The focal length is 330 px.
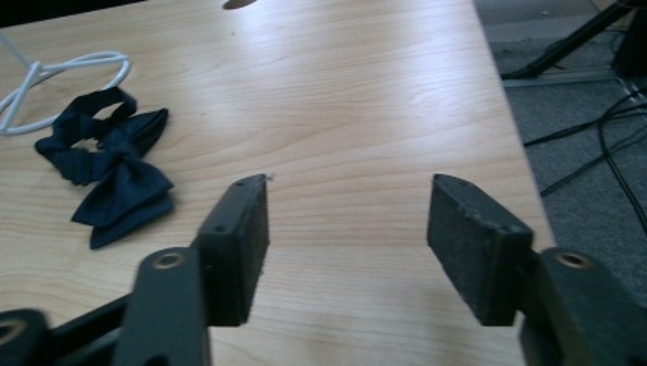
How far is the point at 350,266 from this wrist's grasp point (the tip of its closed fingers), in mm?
39

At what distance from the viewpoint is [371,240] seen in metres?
0.14

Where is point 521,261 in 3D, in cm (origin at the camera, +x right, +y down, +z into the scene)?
(4.2, 1.7, 7.0)

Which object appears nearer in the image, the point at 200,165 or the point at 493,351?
the point at 493,351

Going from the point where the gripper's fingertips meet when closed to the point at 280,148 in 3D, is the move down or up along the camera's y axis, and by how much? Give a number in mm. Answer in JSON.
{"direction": "up", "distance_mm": 27}

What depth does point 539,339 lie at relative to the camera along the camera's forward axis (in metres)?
0.06

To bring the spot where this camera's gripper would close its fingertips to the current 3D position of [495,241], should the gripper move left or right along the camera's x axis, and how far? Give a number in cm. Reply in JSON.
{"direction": "right", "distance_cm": 2.8}

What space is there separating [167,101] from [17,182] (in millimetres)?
118

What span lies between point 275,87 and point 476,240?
203mm

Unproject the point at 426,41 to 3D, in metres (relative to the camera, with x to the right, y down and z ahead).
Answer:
(0.077, -0.104, 0.244)

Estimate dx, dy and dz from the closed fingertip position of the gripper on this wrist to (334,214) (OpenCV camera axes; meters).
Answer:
(-0.003, 0.009, 0.046)

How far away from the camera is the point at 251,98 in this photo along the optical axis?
24.3cm

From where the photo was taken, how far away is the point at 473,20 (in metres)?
0.25

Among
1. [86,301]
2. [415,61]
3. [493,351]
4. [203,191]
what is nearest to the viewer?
[493,351]

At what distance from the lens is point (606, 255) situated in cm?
74.0

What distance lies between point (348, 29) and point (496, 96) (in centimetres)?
14.8

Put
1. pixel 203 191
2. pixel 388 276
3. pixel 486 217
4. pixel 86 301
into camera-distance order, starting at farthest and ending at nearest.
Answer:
pixel 203 191 → pixel 86 301 → pixel 388 276 → pixel 486 217

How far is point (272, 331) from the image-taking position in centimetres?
12.8

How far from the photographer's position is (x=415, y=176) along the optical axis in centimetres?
16.3

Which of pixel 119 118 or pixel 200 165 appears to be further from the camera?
pixel 119 118

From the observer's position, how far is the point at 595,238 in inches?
30.29

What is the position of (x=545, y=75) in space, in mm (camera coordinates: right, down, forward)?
(787, -379, 1162)

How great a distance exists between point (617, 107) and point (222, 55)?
1203mm

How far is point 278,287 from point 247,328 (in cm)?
2.0

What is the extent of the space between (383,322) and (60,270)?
0.17 metres

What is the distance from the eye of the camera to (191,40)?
0.35 metres

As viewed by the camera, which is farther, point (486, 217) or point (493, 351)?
point (493, 351)
